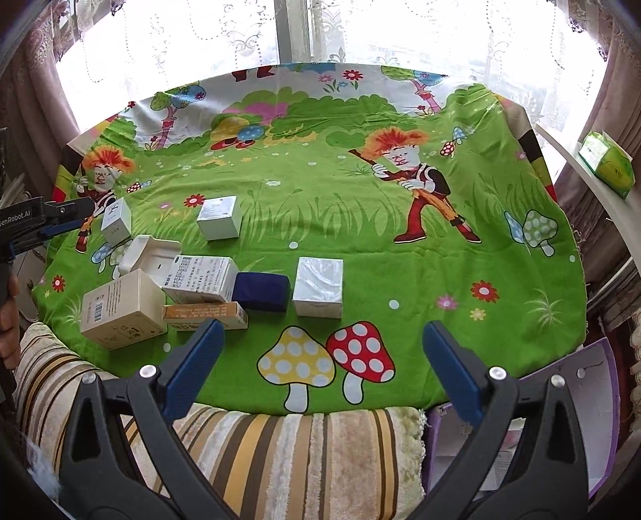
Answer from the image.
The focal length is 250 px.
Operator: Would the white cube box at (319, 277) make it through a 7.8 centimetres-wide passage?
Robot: yes
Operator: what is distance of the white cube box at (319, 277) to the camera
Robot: about 20.5 centimetres
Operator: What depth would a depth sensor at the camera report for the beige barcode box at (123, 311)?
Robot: about 16.4 centimetres
